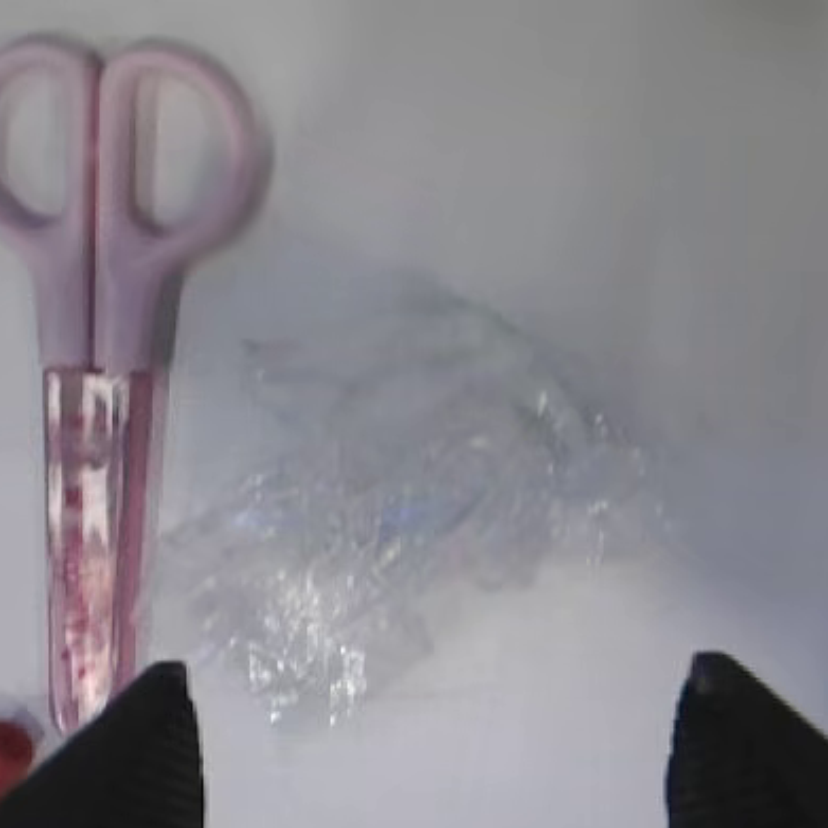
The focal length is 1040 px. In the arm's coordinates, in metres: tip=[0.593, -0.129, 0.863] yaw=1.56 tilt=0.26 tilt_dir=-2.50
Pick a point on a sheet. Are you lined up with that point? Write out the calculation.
Sheet: at (416, 532)
Going straight down, the gripper lands at: (479, 529)
Gap right in the image: about -0.012 m
Gap up in the image: about -0.001 m
Image right, in the arm's axes = (cos(yaw), sin(yaw)) = (cos(1.56), sin(1.56)) = (0.011, 1.000)
Image up, in the arm's axes = (-sin(yaw), cos(yaw)) = (-1.000, 0.011)
Move = gap right * image right + gap up * image up = -0.012 * (0.011, 1.000) + (-0.001) * (-1.000, 0.011) = (0.001, -0.012) m
Target = tip + move = (0.593, -0.129) + (0.001, -0.012) = (0.594, -0.141) m
Distance to move = sqrt(0.001^2 + (-0.012)^2) = 0.012 m
Lined up (within 0.02 m)? 0.012 < 0.02, so yes
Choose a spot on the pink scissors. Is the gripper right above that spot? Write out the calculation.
Pink scissors: at (98, 424)
Going straight down, the gripper lands at: (479, 529)
Gap right in the image: about -0.068 m
Gap up in the image: about 0.018 m
Image right, in the arm's axes = (cos(yaw), sin(yaw)) = (cos(1.56), sin(1.56)) = (0.011, 1.000)
Image up, in the arm's axes = (-sin(yaw), cos(yaw)) = (-1.000, 0.011)
Move = gap right * image right + gap up * image up = -0.068 * (0.011, 1.000) + 0.018 * (-1.000, 0.011) = (-0.019, -0.068) m
Target = tip + move = (0.593, -0.129) + (-0.019, -0.068) = (0.574, -0.197) m
Distance to move = sqrt((-0.019)^2 + (-0.068)^2) = 0.071 m
Lined up (within 0.02 m)? 0.071 >= 0.02, so no
